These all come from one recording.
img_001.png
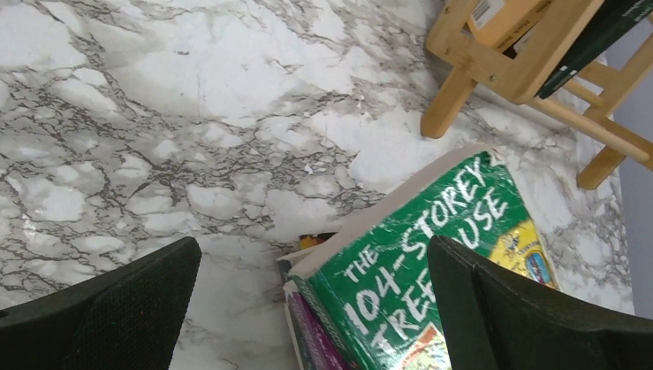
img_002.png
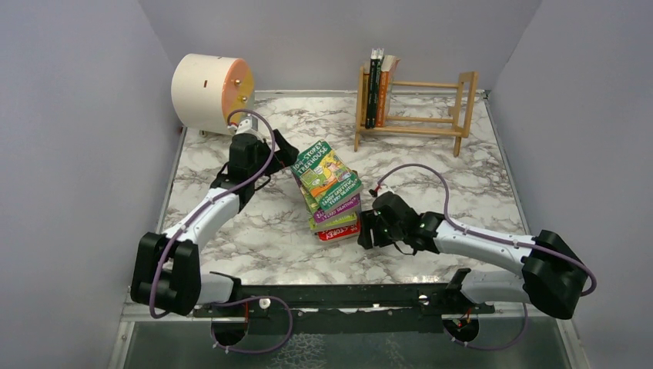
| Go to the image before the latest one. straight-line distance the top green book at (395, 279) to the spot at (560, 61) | 26.1 centimeters |
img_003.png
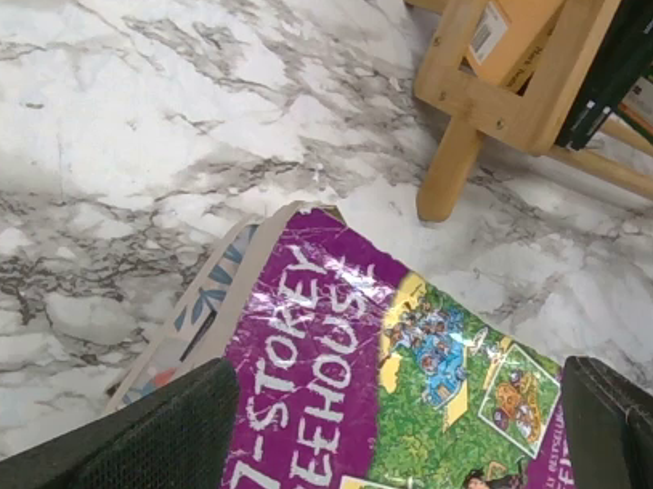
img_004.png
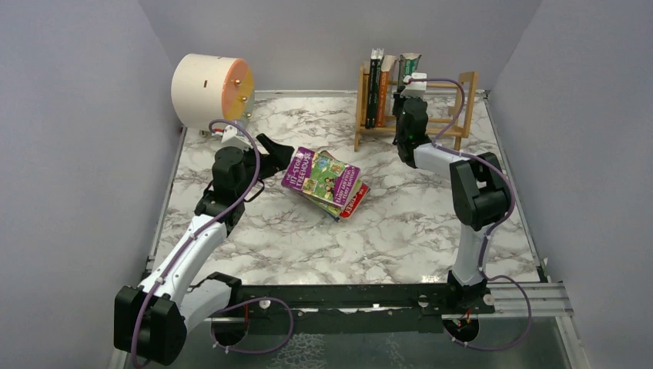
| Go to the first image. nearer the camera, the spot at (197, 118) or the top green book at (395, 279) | the top green book at (395, 279) |
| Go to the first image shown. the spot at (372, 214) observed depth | 18.9 centimeters |
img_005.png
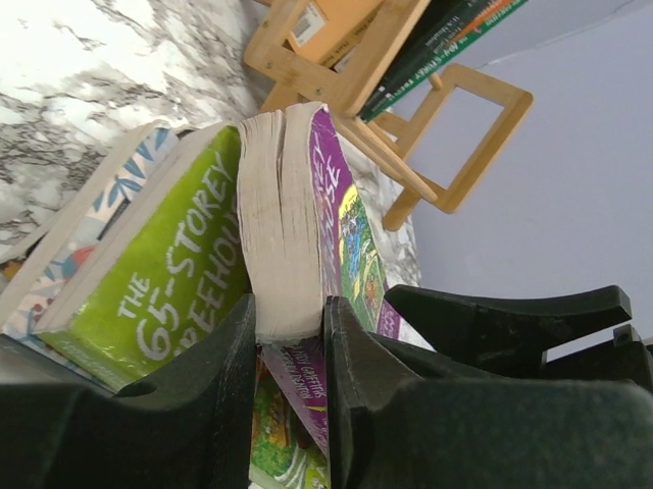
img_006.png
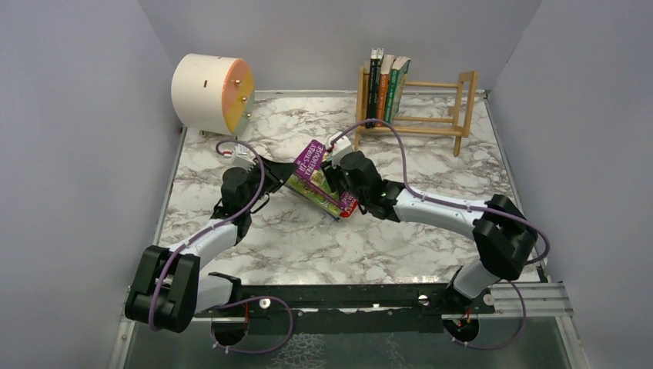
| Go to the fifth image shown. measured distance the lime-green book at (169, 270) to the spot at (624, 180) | 78.7 centimeters |
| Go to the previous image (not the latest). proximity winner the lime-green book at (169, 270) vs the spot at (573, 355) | the lime-green book at (169, 270) |
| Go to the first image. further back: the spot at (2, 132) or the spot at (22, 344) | the spot at (2, 132) |
